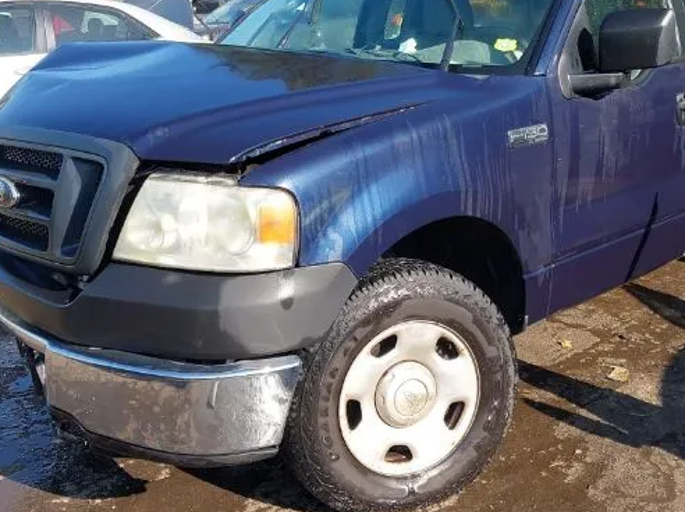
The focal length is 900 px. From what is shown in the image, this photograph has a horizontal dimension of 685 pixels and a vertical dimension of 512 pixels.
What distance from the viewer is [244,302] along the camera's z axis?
2.38 metres

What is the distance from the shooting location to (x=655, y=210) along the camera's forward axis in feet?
12.2

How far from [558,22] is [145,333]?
1.90 m

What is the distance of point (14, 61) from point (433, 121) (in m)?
6.00

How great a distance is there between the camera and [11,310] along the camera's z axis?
2.84 meters

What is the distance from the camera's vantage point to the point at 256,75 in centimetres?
309

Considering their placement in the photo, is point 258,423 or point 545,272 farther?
point 545,272

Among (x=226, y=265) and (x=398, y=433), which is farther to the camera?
(x=398, y=433)

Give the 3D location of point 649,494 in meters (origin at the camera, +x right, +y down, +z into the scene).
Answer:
(1.06, 0.82, 3.11)

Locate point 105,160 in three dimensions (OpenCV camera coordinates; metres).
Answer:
(-0.66, -0.27, 2.52)

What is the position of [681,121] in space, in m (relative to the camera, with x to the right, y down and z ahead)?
(1.44, -0.57, 3.75)

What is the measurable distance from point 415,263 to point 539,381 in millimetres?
1406

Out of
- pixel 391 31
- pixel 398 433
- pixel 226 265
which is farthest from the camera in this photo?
pixel 391 31

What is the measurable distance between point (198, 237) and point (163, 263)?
120 millimetres

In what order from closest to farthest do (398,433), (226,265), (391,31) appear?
(226,265) → (398,433) → (391,31)

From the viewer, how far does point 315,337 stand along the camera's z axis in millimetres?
2501

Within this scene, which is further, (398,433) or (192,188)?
(398,433)

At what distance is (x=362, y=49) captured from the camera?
3.58m

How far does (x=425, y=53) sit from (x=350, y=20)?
1.81ft

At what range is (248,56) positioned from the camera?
351 centimetres

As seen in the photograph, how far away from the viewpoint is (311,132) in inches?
101

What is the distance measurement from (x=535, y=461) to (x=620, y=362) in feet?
3.53

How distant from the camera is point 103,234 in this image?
8.21ft
